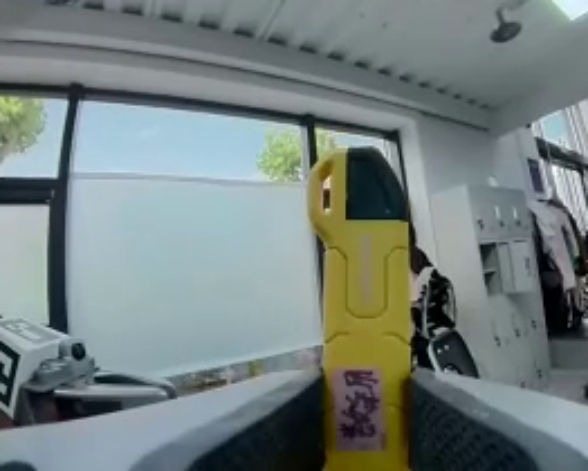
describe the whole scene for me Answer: a gripper is holding up a yellow and black handheld tool with a handwritten label on it. behind it are large dark-framed windows, partly covered by a pale panel or shade, with treetops and blue sky above. on the right there are grey lockers and some hanging clothes, and the ceiling is white and ribbed.
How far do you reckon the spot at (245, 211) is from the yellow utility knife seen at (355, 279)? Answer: 8 ft.
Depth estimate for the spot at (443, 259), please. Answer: 8 ft.
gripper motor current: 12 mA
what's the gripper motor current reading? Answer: 12 mA
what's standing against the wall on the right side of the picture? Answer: grey lockers
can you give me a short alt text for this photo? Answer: a gripper holds a yellow and black tool upright in a bright room with big windows.
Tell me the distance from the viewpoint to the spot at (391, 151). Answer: 10 ft.
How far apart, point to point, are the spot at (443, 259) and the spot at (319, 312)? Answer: 4 ft.
